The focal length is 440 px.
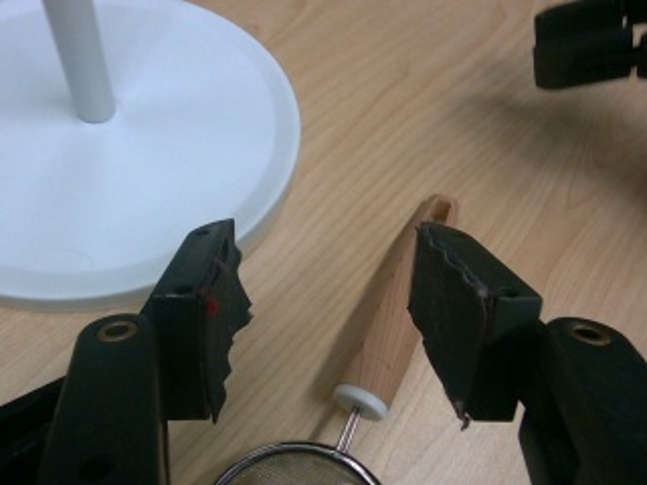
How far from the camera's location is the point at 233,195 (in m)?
0.21

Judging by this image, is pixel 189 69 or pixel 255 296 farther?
pixel 189 69

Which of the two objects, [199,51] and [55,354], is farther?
[199,51]

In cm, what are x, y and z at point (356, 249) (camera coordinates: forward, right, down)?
(21.9, 1.6, 0.4)

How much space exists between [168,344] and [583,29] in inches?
10.83

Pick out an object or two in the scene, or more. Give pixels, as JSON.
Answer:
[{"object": "handle", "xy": [399, 304]}]

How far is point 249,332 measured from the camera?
0.19 meters

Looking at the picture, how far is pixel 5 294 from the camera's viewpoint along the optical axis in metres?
0.16

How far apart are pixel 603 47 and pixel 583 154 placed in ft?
0.29

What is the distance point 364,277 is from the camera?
21.2 centimetres

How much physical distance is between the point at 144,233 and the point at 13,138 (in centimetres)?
8.4

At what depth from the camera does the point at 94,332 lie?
0.219ft

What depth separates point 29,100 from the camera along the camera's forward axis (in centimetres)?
21.0

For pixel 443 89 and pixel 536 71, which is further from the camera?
pixel 443 89

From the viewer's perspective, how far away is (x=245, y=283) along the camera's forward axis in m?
0.20

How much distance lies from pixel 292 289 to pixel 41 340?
0.346ft

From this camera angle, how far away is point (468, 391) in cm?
8.0

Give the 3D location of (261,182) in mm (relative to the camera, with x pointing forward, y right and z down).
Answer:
(214, -31, -29)
